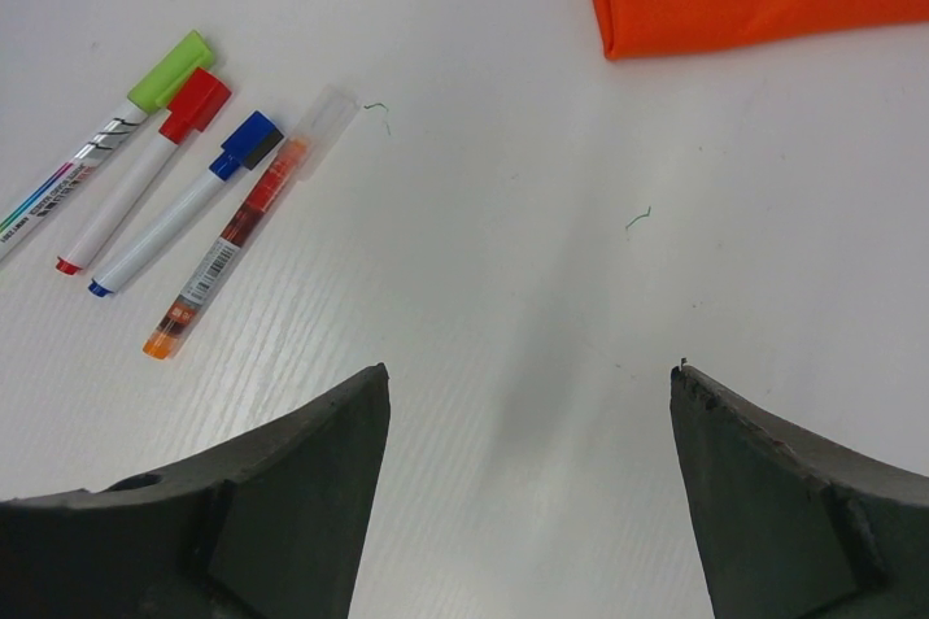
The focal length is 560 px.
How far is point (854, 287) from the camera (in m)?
0.28
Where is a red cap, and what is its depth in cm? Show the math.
Position in the image: (203, 96)
Endpoints: (169, 138), (216, 77)
Size in pixels = sqrt((216 - 169)**2 + (138 - 77)**2) = 77 px
Actual size ~ 3.3 cm
Distance from the camera = focal length * actual size / size in pixels = 560 * 3.3 / 77 = 24.0 cm
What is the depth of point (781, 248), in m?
0.28
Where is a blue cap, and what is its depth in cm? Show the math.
Position in the image: (256, 136)
Endpoints: (217, 175), (271, 122)
Size in pixels = sqrt((271 - 217)**2 + (175 - 122)**2) = 76 px
Actual size ~ 3.2 cm
Distance from the camera = focal length * actual size / size in pixels = 560 * 3.2 / 76 = 23.6 cm
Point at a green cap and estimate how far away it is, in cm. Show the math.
Position in the image: (191, 55)
Endpoints: (140, 108), (205, 43)
Size in pixels = sqrt((205 - 140)**2 + (108 - 43)**2) = 92 px
Actual size ~ 4.0 cm
Distance from the camera = focal length * actual size / size in pixels = 560 * 4.0 / 92 = 24.3 cm
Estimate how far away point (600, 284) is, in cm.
26.7
